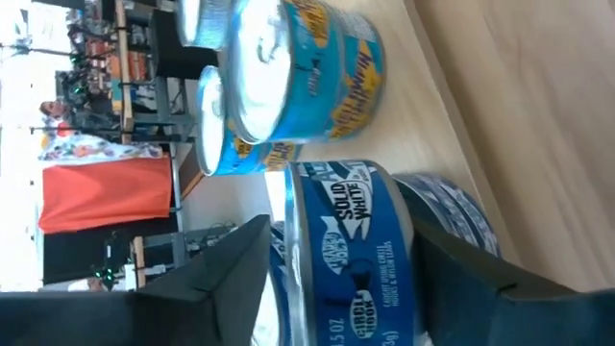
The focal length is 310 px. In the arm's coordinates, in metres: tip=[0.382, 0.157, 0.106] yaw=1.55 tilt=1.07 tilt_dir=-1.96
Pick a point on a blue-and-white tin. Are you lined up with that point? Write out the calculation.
Blue-and-white tin: pixel (351, 251)
Spot straight below the gripper: (509, 207)
Gap right in the image ≈ 0.023 m, after correcting for the viewing angle (in raw pixels, the point is left of the landing spot)
Gap up in the image ≈ -0.001 m
Image right, in the arm's axes = (cos(yaw), sin(yaw)) = (cos(1.55), sin(1.55)) = (0.021, 1.000)
Image up, in the arm's axes = (-sin(yaw), cos(yaw)) = (-1.000, 0.021)
Move = gap right × image right + gap up × image up = 0.023 × (0.021, 1.000) + (-0.001) × (-1.000, 0.021) = (0.001, 0.023) m
New position = tip + move = (0.382, 0.157) + (0.001, 0.023) = (0.383, 0.180) m
Distance to move = √(0.001² + 0.023²) = 0.023 m
Lined up (within 0.02 m)? 0.023 ≥ 0.02, so no
